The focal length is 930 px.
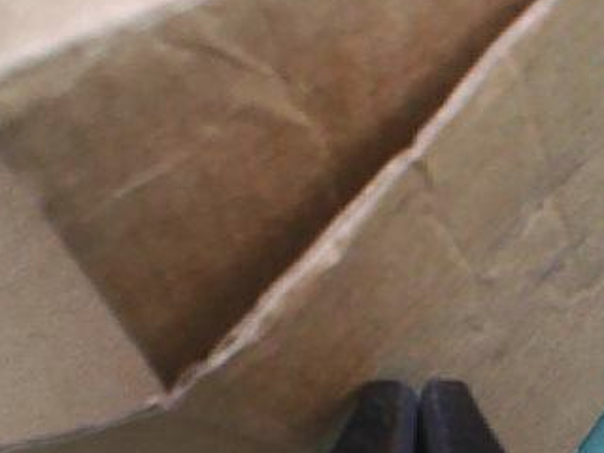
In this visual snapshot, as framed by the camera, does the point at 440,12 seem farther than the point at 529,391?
No

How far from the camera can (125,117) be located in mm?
89

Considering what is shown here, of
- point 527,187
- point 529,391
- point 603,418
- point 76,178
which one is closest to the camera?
point 76,178

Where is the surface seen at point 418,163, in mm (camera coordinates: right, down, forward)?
(13, -7, 105)

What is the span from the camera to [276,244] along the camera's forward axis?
11.2 centimetres

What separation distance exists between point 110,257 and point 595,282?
105 millimetres

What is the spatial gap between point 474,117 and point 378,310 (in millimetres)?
28

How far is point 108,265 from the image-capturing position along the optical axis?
0.10m

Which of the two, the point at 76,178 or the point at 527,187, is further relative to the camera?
the point at 527,187

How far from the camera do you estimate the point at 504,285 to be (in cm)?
14.2

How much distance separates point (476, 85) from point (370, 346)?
0.123 ft

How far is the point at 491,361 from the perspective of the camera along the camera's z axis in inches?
6.17

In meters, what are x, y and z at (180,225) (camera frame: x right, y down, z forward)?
(-0.013, 0.000, 0.101)

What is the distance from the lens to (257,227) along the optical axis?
10.8cm

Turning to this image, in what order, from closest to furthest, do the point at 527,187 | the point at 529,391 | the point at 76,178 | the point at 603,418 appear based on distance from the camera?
the point at 76,178 < the point at 527,187 < the point at 529,391 < the point at 603,418

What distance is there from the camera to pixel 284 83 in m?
0.10

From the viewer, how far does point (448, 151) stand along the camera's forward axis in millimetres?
108

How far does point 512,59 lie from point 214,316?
0.05 m

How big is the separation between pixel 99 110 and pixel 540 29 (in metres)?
0.05

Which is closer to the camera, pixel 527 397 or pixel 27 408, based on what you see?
pixel 527 397

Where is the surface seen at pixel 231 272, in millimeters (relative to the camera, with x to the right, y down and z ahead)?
(-8, 5, 110)

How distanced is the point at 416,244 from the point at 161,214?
33 millimetres

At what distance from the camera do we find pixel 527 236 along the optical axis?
137 millimetres
